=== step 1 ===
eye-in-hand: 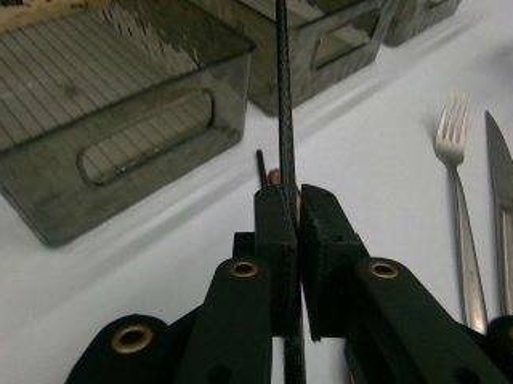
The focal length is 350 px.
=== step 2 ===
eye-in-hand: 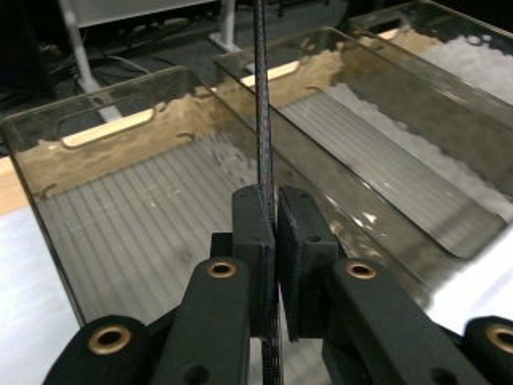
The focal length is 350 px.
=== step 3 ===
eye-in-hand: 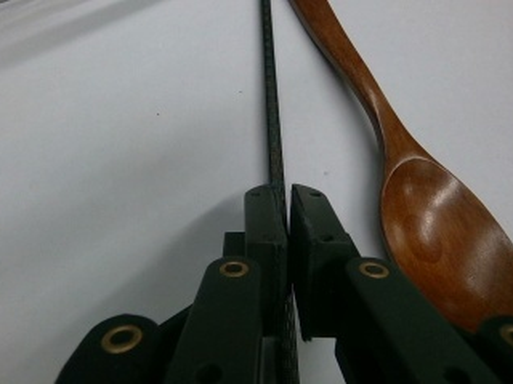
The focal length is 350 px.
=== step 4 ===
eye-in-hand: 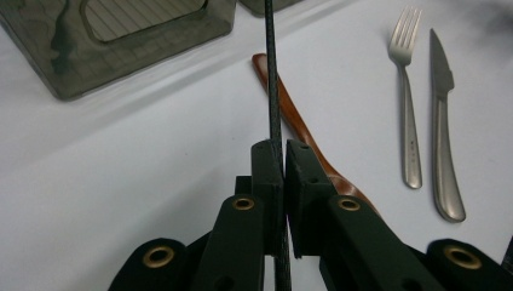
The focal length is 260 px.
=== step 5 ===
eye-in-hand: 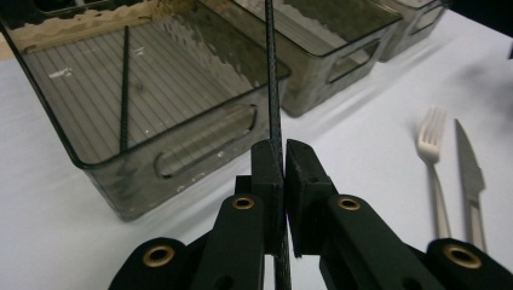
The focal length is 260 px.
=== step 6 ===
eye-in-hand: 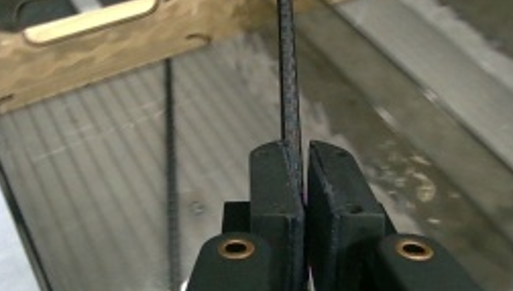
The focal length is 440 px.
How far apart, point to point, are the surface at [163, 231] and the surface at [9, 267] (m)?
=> About 0.076 m.
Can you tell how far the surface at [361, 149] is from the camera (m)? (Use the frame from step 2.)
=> About 0.369 m.
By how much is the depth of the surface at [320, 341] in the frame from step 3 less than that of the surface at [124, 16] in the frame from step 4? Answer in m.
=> 0.069 m.
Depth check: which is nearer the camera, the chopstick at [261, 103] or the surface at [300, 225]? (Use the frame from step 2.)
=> The surface at [300, 225].
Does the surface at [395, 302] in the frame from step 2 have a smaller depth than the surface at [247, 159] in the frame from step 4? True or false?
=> True.
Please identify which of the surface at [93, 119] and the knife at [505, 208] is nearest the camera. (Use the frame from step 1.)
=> The surface at [93, 119].
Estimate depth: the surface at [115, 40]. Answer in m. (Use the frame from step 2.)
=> About 1.783 m.
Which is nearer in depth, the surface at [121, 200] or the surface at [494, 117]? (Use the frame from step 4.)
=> The surface at [121, 200].
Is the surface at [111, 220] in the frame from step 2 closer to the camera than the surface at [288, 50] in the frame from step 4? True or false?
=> False.
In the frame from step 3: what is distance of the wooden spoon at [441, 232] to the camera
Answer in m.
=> About 0.118 m.
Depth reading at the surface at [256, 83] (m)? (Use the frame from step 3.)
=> About 0.139 m.
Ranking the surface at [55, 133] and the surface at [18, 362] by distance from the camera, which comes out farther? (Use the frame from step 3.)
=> The surface at [55, 133].
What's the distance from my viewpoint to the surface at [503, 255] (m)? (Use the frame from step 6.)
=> About 0.172 m.
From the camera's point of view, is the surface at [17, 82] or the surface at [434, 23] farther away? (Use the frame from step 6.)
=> The surface at [434, 23].
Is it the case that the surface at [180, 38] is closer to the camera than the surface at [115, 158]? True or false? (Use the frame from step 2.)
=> False.
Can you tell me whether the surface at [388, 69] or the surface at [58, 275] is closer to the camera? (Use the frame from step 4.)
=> The surface at [58, 275].
